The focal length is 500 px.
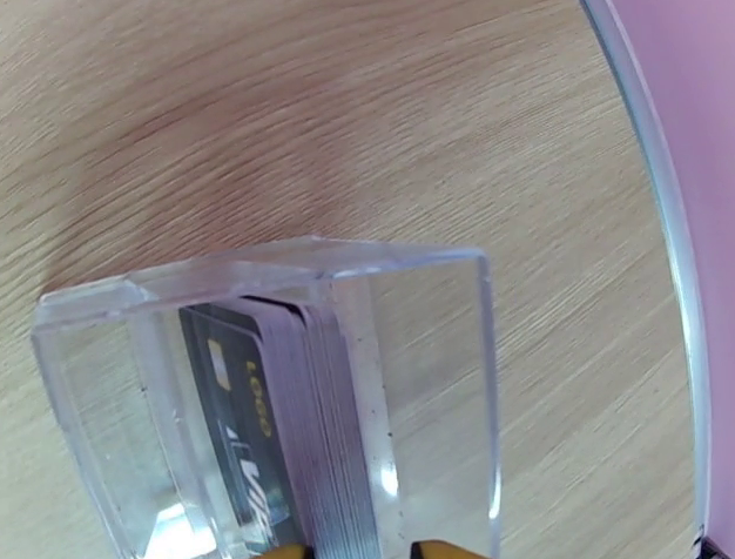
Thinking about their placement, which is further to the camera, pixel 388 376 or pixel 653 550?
pixel 653 550

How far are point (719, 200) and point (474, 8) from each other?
18.3 centimetres

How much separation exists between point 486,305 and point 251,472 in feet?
0.331

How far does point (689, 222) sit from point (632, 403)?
131mm

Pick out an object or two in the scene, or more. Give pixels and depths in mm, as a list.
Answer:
- case [433, 359]: 168 mm
- cards [247, 419]: 98 mm

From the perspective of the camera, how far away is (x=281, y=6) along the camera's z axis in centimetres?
13.9

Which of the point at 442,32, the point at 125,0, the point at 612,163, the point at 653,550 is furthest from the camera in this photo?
the point at 653,550

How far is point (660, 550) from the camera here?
23.2 cm

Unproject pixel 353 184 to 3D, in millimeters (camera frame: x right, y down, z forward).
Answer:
(-4, -29, 153)

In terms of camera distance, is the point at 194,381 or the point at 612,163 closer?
the point at 194,381

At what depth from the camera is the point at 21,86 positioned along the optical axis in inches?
4.67

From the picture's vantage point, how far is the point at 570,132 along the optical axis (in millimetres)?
172

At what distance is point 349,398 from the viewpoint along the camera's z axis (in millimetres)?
87

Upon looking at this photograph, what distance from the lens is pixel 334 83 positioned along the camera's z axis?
0.481ft

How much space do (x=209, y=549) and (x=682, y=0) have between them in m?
0.331

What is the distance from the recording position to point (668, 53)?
20.8cm

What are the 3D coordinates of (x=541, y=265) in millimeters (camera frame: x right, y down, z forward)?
(64, -6, 175)

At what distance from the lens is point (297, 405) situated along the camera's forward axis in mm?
84
